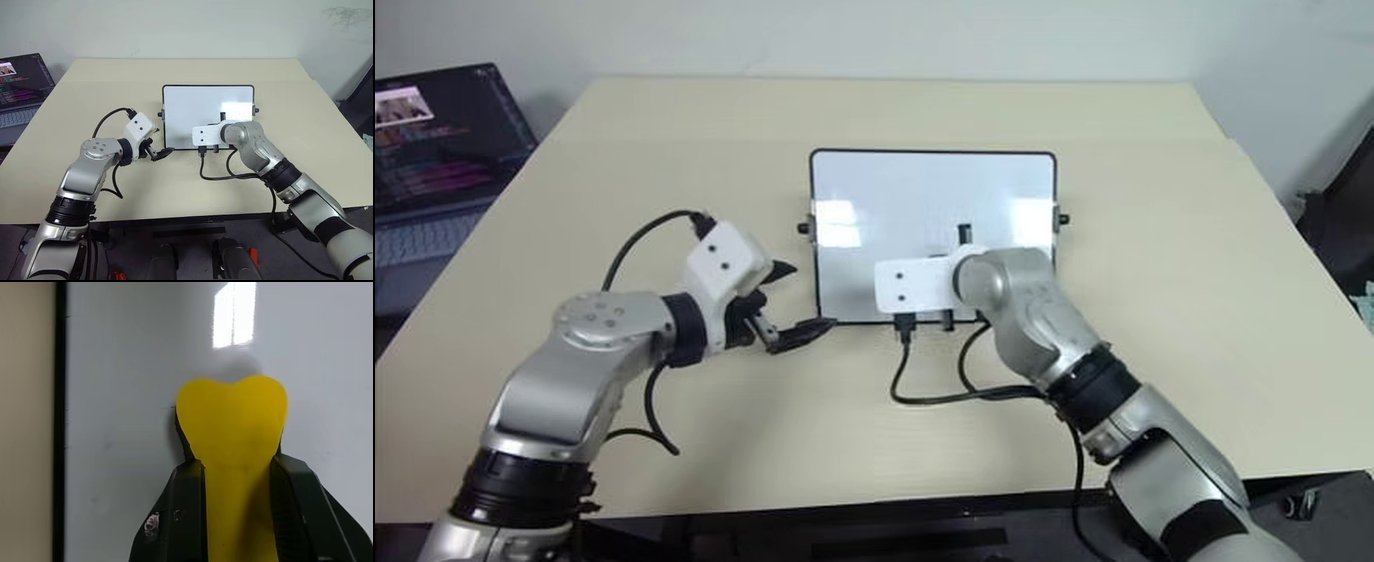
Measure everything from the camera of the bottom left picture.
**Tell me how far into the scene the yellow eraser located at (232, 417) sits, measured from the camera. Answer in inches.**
3.7 in

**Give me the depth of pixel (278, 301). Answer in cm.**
11.0 cm

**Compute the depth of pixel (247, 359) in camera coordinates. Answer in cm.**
11.1 cm

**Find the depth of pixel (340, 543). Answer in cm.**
6.2 cm

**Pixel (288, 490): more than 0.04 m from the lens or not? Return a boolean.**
true

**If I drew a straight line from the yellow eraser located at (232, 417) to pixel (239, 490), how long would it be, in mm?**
20 mm

